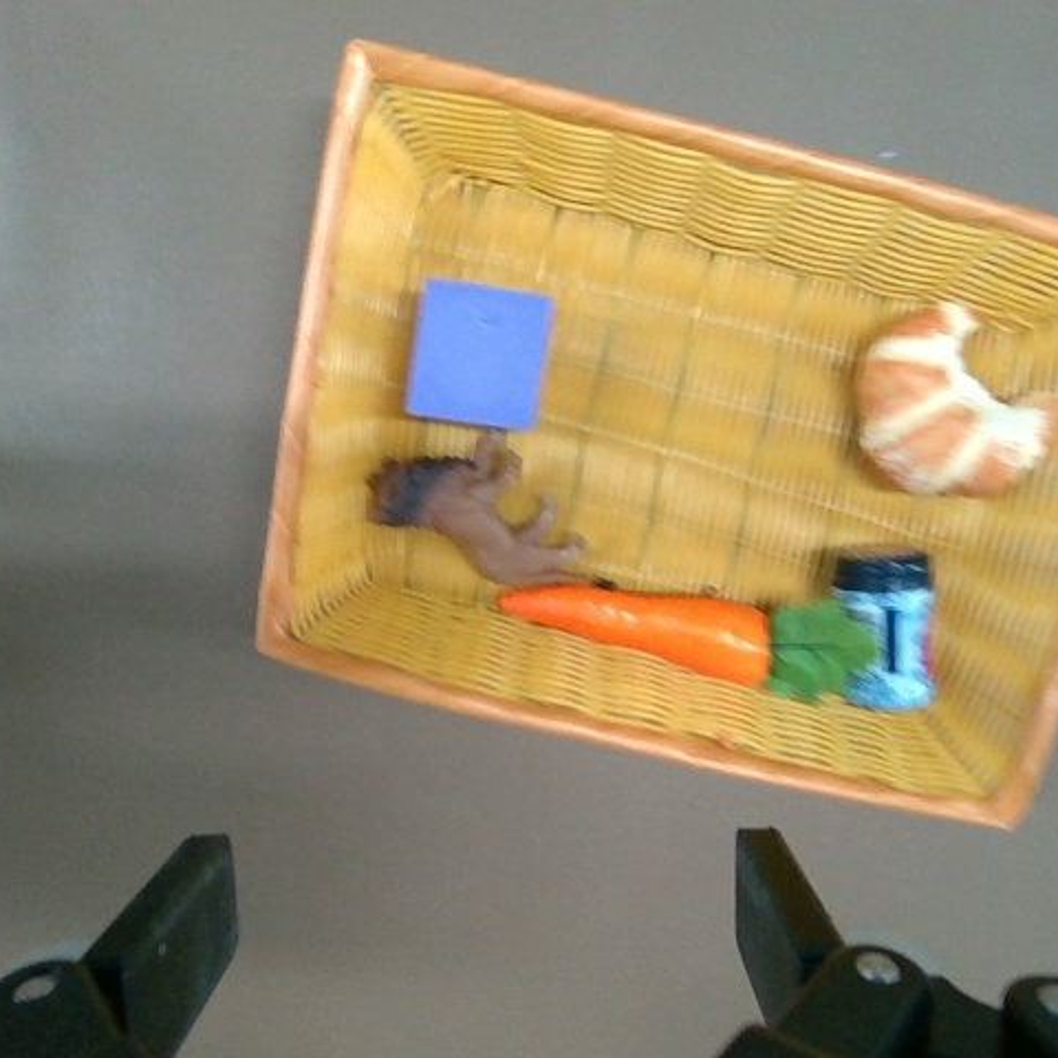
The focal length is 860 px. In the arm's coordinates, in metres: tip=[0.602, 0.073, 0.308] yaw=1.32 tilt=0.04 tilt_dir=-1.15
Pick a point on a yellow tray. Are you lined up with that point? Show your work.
Yellow tray: at (717, 748)
Where the gripper would land: (537, 570)
Error right in the picture: about 0.089 m
Error up in the picture: about -0.086 m
Picture right, in the arm's axes = (cos(yaw), sin(yaw)) = (cos(1.32), sin(1.32)) = (0.248, 0.969)
Picture up, in the arm's axes = (-sin(yaw), cos(yaw)) = (-0.969, 0.248)
Move = error right * picture right + error up * picture up = 0.089 * (0.248, 0.969) + (-0.086) * (-0.969, 0.248) = (0.105, 0.065) m
Goal = tip + move = (0.602, 0.073) + (0.105, 0.065) = (0.707, 0.138) m
Distance to move = sqrt(0.105^2 + 0.065^2) = 0.123 m
Lined up (within 0.02 m)? 0.123 >= 0.02, so no
